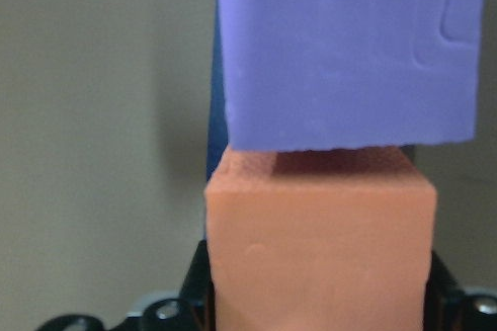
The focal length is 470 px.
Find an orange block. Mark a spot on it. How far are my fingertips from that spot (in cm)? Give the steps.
Where the fingertips would meet: at (313, 262), depth ≈ 15.9 cm
Orange block: at (317, 271), depth ≈ 12.2 cm
Forward = object depth − fingertip depth = 12.2 − 15.9 = -3.7 cm
Right of the fingertips ≈ -0.2 cm
Down from the fingertips ≈ -0.6 cm
Distance = √(forward² + right² + down²) = √((-3.7)² + (-0.2)² + (-0.6)²) = 3.8 cm
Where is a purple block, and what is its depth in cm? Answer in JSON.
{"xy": [347, 27], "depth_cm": 10.6}
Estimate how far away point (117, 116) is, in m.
0.175
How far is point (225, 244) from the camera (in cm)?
12.2
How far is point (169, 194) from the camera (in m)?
0.180
